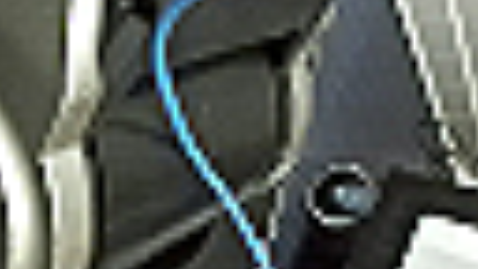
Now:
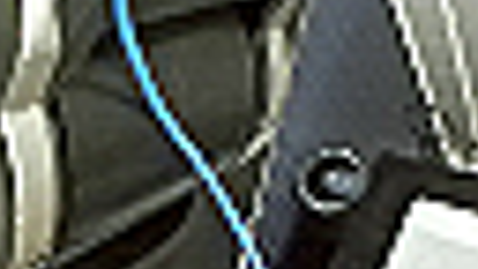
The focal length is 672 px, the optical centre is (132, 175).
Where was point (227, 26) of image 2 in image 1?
[253, 60]
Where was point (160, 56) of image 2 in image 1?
[190, 92]
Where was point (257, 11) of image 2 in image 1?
[281, 49]
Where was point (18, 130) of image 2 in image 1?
[57, 166]
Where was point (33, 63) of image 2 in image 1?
[76, 106]
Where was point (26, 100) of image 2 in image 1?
[67, 139]
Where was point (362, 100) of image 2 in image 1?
[371, 115]
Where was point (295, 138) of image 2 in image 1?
[304, 152]
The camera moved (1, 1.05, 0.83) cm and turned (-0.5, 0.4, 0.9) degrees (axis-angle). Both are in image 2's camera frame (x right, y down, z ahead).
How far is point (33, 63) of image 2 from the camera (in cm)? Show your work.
In image 1: (76, 106)
Lens distortion: small
With the camera's turn undone = (76, 106) rotated by (0.5, -0.4, -0.9) degrees = (70, 101)
Shift in y = 101 - 63 = 38 px
Pixels from centre = 101 - 175 = -74 px
Depth = (focal length * move down - pixels from centre * move ahead) / shift = (672 * 1.05 - (-74) * 0.83) / 38 = (705.6 - (-61.42)) / 38 = 767.02 / 38 = 20.2 cm
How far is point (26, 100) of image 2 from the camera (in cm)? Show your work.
In image 1: (67, 139)
Lens distortion: small
With the camera's turn undone = (67, 139) rotated by (0.5, -0.4, -0.9) degrees = (62, 134)
Shift in x = 62 - 26 = 36 px
Pixels from centre = 62 - 132 = -70 px
Depth = (focal length * move right - pixels from centre * move ahead) / shift = (672 * 1 - (-70) * 0.83) / 36 = (672 - (-58.1)) / 36 = 730.1 / 36 = 20.3 cm
